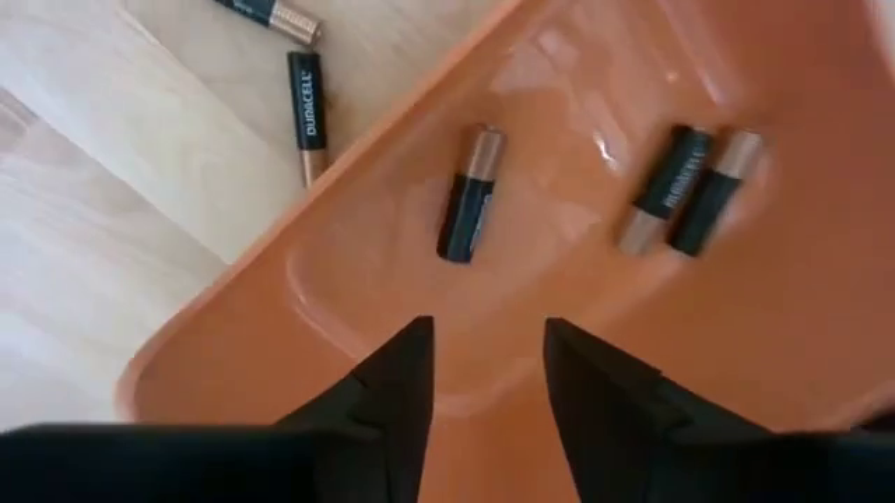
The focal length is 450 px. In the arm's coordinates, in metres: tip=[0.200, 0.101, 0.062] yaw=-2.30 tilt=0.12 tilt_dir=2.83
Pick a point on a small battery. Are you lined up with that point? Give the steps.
Small battery: at (473, 179)
Spot straight below the gripper: (473, 235)
Gap right in the image ≈ 0.000 m
Gap up in the image ≈ 0.020 m
Image right, in the arm's axes = (cos(yaw), sin(yaw)) = (cos(-2.30), sin(-2.30)) = (-0.666, -0.746)
Image up, in the arm's axes = (-sin(yaw), cos(yaw)) = (0.746, -0.666)
Move = gap right · image right + gap up · image up = 0.000 · (-0.666, -0.746) + 0.020 · (0.746, -0.666) = (0.015, -0.013) m
New position = tip + move = (0.200, 0.101) + (0.015, -0.013) = (0.215, 0.088) m
Distance to move = √(0.015² + (-0.013)²) = 0.01985 m
Lined up (within 0.02 m)? 0.01985 < 0.02, so yes
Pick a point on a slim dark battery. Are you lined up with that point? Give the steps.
Slim dark battery: at (305, 74)
Spot straight below the gripper: (473, 235)
Gap right in the image ≈ -0.052 m
Gap up in the image ≈ 0.053 m
Image right, in the arm's axes = (cos(yaw), sin(yaw)) = (cos(-2.30), sin(-2.30)) = (-0.666, -0.746)
Image up, in the arm's axes = (-sin(yaw), cos(yaw)) = (0.746, -0.666)
Move = gap right · image right + gap up · image up = -0.052 · (-0.666, -0.746) + 0.053 · (0.746, -0.666) = (0.074, 0.003) m
New position = tip + move = (0.200, 0.101) + (0.074, 0.003) = (0.274, 0.104) m
Distance to move = √(0.074² + 0.003²) = 0.074 m
Lined up (within 0.02 m)? 0.074 ≥ 0.02, so no
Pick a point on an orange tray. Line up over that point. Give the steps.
Orange tray: at (760, 320)
Spot straight below the gripper: (473, 235)
Gap right in the image ≈ 0.092 m
Gap up in the image ≈ -0.020 m
Image right, in the arm's axes = (cos(yaw), sin(yaw)) = (cos(-2.30), sin(-2.30)) = (-0.666, -0.746)
Image up, in the arm's axes = (-sin(yaw), cos(yaw)) = (0.746, -0.666)
Move = gap right · image right + gap up · image up = 0.092 · (-0.666, -0.746) + (-0.020) · (0.746, -0.666) = (-0.076, -0.055) m
New position = tip + move = (0.200, 0.101) + (-0.076, -0.055) = (0.124, 0.046) m
Distance to move = √((-0.076)² + (-0.055)²) = 0.094 m
Lined up before moving (within 0.02 m)? 0.094 ≥ 0.02, so no
